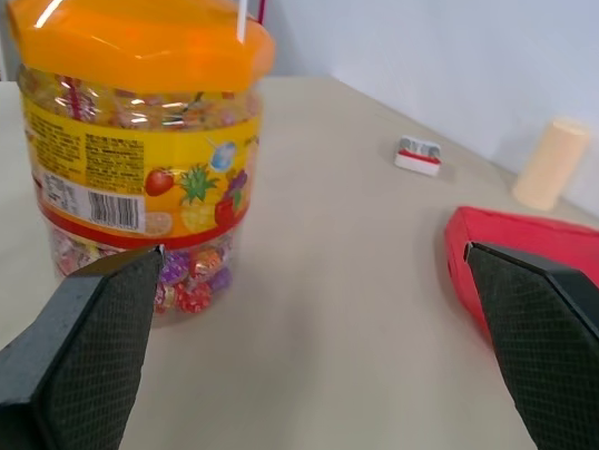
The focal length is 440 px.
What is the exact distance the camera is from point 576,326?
2.58 inches

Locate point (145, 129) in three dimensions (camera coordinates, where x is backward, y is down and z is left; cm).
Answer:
(-20.6, -4.5, 7.3)

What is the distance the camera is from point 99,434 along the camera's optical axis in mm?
68

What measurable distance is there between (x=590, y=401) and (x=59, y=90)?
0.717 ft

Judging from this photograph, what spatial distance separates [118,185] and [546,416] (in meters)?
0.200

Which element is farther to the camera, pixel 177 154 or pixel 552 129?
pixel 552 129

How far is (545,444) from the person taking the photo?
73mm

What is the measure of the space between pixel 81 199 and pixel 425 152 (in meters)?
0.504

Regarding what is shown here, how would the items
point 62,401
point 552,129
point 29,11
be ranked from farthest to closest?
point 552,129
point 29,11
point 62,401

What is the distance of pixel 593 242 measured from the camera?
0.493 meters

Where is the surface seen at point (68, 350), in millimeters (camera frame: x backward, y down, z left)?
(-60, 17, 32)

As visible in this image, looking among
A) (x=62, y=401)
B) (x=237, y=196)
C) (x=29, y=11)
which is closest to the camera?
(x=62, y=401)

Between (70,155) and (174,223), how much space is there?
6.1 cm

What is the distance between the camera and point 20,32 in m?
0.187

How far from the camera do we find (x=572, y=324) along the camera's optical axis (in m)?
0.066

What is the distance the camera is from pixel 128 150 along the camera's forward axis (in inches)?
8.13

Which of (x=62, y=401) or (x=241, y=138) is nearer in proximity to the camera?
(x=62, y=401)

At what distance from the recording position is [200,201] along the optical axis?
0.787 feet

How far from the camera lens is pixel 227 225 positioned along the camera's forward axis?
0.879 ft

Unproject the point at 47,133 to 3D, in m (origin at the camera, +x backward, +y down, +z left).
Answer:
(-0.205, -0.044, 0.120)

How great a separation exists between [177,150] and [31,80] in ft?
0.235

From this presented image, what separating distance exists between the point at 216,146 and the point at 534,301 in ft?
0.597

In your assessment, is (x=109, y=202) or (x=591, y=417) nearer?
(x=591, y=417)
